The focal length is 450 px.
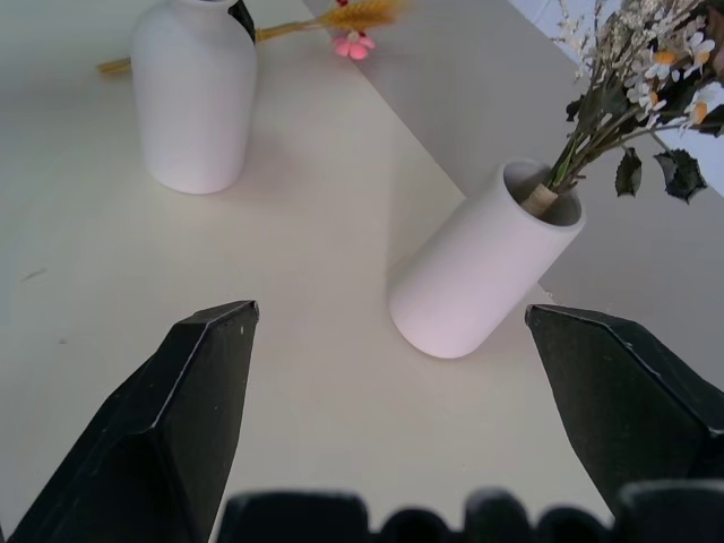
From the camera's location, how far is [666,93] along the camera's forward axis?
0.631 ft

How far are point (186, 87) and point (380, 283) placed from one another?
19.4 cm

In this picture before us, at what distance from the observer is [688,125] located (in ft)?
0.623

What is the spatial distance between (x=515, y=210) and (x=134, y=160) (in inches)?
11.20

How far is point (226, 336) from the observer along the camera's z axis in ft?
0.273

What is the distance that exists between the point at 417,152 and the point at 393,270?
159 millimetres

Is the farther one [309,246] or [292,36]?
[292,36]

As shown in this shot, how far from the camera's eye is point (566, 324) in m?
0.089

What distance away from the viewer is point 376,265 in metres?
0.366

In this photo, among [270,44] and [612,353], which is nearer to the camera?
[612,353]

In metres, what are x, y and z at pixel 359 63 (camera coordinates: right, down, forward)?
(0.002, -0.238, 0.514)

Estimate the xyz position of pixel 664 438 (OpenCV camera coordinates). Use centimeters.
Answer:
(4.4, 2.4, 6.4)

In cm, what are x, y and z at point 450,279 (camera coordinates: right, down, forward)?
(6.0, 0.6, 28.8)

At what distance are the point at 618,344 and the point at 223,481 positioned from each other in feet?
0.235

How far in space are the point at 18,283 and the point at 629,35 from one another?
354mm

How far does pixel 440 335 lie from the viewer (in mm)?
319

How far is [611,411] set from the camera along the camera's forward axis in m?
0.074

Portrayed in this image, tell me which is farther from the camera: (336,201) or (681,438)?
(336,201)

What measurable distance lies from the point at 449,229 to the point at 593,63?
11.7cm

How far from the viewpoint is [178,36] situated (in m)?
0.256

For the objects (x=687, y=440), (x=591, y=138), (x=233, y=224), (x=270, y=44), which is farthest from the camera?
(x=270, y=44)

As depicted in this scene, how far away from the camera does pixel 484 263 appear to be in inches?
10.55

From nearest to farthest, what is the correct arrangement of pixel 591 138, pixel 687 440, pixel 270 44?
pixel 687 440 < pixel 591 138 < pixel 270 44
